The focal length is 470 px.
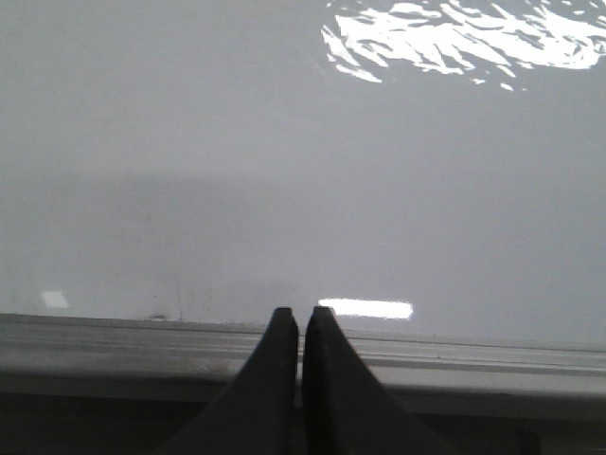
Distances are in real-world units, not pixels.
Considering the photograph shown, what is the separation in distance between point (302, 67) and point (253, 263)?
0.275 feet

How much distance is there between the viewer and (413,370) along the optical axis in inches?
6.75

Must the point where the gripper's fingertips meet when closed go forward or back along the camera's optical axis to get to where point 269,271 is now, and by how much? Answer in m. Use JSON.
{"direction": "forward", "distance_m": 0.059}

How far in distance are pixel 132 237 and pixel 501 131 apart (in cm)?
15.4

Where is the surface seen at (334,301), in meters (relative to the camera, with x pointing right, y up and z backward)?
(0.012, -0.035, -0.176)

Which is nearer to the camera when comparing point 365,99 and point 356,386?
point 356,386

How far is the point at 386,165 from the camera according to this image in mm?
187

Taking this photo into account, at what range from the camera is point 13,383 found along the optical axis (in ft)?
0.526

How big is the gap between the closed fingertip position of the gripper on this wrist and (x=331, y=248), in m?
0.063

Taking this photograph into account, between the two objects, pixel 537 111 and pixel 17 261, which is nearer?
pixel 17 261

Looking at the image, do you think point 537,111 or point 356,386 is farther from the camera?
point 537,111

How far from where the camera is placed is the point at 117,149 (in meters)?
0.181

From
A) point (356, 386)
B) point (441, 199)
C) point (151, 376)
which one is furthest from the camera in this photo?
point (441, 199)

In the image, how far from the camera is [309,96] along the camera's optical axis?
0.635 feet

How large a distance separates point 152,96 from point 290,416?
15.2cm

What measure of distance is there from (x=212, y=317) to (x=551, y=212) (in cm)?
13.8

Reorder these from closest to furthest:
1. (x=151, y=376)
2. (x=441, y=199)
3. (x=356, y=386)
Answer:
(x=356, y=386) < (x=151, y=376) < (x=441, y=199)

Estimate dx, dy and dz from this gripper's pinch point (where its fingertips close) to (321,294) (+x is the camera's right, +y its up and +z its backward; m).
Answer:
(0.007, 0.001, -0.058)

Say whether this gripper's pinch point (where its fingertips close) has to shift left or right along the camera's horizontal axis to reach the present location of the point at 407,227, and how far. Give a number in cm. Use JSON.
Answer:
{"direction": "right", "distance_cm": 4.0}

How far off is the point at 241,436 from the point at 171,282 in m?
0.118

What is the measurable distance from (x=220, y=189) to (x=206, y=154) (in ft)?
0.053

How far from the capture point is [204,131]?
187 millimetres

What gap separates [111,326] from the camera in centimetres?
17.0

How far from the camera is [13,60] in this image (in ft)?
0.592

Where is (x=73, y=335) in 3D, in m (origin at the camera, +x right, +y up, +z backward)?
(-0.082, -0.045, -0.168)

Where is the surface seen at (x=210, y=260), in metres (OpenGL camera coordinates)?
(-0.035, -0.019, -0.175)

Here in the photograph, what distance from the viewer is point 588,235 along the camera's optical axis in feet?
0.588
